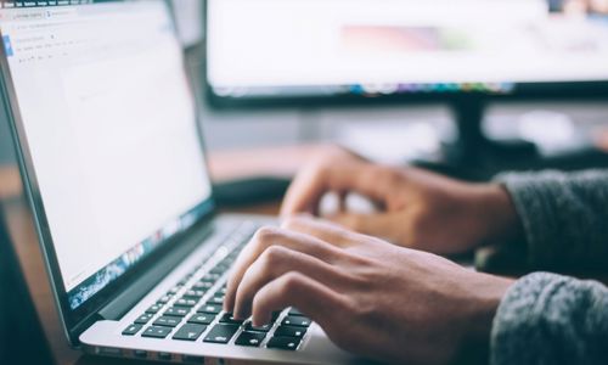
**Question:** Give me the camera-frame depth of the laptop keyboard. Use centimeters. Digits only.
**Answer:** 66

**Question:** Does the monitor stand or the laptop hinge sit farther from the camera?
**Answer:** monitor stand

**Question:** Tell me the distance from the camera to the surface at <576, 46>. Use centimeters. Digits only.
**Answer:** 102

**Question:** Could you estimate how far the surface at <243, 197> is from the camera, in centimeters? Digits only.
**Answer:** 100

